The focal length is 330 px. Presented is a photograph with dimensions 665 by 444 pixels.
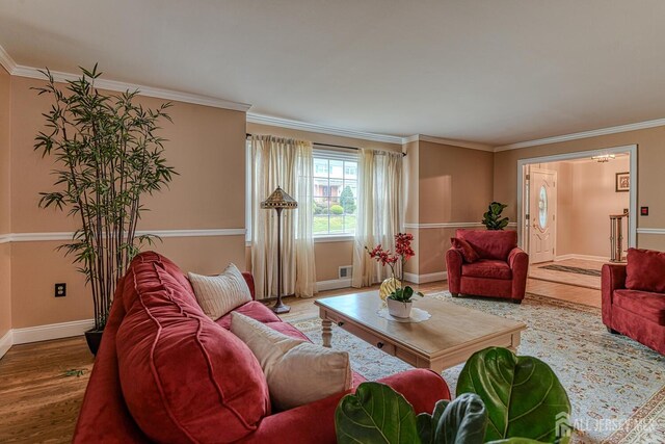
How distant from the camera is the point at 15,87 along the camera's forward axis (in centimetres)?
280

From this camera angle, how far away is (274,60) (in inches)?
105

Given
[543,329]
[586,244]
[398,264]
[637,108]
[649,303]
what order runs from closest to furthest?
[649,303], [543,329], [637,108], [398,264], [586,244]

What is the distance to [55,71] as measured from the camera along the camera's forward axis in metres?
2.88

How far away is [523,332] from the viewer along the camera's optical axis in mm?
3121

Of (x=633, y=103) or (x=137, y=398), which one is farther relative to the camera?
(x=633, y=103)

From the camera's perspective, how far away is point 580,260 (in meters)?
7.54

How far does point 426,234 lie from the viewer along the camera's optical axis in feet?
17.9

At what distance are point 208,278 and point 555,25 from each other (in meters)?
2.85

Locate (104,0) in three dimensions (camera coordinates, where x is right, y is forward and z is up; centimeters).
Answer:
(-133, 193, 129)

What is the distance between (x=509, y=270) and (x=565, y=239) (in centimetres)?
491

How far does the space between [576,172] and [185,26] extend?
876 centimetres

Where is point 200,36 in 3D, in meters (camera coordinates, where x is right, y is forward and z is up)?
(-0.93, 2.32, 1.30)

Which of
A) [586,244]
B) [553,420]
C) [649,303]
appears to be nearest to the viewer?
[553,420]

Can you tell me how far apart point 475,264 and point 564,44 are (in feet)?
8.97

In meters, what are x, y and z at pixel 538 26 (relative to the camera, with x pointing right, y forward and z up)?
(1.34, 2.15, 1.27)

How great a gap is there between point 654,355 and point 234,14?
13.1 ft

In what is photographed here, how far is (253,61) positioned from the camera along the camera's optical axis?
2.70 m

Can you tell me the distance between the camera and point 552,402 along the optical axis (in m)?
0.60

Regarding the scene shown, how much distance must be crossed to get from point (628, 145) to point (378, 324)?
16.2 feet

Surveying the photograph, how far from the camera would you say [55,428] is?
70.8 inches

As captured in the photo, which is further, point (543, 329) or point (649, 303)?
point (543, 329)
